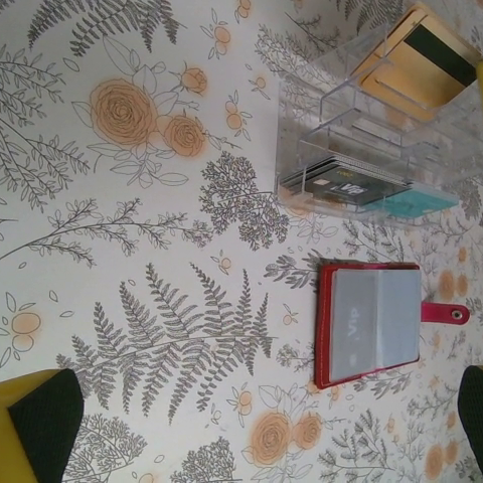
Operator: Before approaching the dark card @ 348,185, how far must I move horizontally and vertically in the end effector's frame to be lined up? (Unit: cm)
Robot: right by 6.5 cm; down by 2.2 cm
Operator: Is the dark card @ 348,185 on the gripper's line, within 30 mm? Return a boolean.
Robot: false
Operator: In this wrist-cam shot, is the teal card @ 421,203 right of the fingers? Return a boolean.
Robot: true
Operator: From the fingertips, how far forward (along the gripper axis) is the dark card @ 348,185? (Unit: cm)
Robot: around 22.5 cm
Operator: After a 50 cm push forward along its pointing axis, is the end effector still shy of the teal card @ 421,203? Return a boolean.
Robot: false
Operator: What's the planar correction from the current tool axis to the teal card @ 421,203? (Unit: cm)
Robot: right by 14.6 cm; down by 5.5 cm
